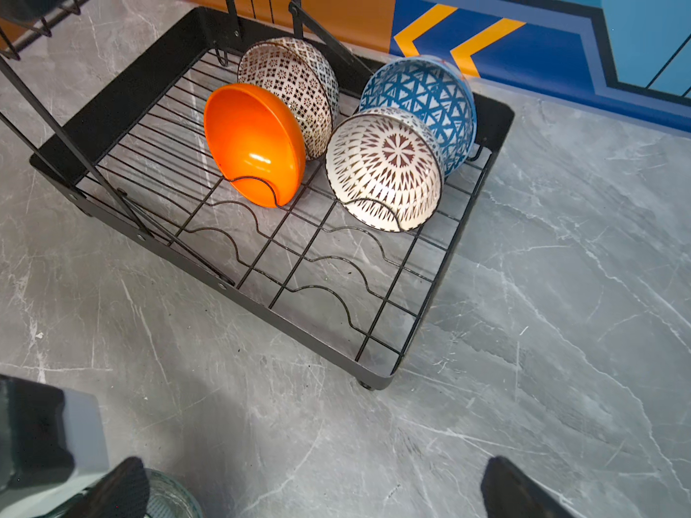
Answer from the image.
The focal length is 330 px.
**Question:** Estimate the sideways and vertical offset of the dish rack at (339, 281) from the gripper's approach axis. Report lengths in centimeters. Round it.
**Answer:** 2 to the right, 6 down

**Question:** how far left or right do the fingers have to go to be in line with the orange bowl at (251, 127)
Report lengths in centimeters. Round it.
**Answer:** 7 to the left

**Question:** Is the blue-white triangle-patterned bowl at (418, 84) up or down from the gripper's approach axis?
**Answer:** up

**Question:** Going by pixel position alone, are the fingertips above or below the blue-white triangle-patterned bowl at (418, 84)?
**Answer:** Below.

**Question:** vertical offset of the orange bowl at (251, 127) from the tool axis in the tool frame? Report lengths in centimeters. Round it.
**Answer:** 7 up

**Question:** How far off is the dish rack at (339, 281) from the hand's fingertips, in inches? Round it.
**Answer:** 10

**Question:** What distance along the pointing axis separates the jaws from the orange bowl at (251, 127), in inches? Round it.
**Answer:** 12

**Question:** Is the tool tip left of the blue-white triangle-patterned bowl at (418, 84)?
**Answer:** Yes.

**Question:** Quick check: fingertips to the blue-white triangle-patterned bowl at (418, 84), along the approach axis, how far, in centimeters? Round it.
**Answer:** 32

